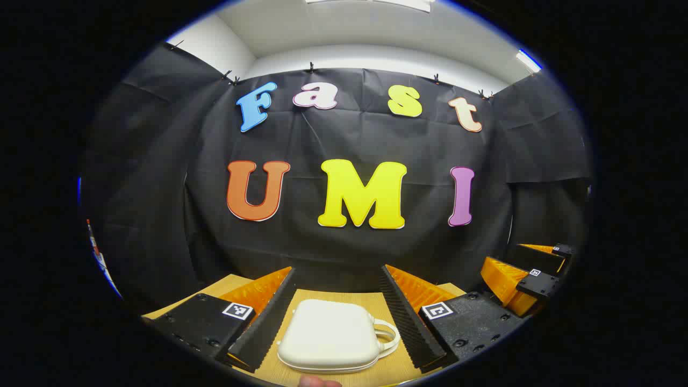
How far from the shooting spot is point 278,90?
67.0 centimetres

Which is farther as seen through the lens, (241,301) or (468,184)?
(468,184)

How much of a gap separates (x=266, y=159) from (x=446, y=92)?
1063mm

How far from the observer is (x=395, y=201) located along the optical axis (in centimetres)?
62.9

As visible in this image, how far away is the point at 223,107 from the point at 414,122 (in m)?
1.007

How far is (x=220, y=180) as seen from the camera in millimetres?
631

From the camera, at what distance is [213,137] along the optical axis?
2.044 ft

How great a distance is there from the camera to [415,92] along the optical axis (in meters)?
0.677

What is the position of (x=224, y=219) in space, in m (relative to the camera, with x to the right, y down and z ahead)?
(-0.531, 0.122, 0.621)

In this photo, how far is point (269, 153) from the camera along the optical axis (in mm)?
653

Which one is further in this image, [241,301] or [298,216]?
[298,216]

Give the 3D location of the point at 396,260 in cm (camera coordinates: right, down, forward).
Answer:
(21.4, 29.6, 61.0)

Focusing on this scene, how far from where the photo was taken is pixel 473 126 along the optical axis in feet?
2.127

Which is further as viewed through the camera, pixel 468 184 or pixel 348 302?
pixel 468 184

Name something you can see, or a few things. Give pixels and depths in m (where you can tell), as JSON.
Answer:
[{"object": "wooden table", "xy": [344, 296], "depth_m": 0.577}, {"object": "small white suitcase", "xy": [328, 336]}]

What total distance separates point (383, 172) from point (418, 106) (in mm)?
458

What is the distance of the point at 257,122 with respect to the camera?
66.1 cm

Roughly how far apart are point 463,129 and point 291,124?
847 mm
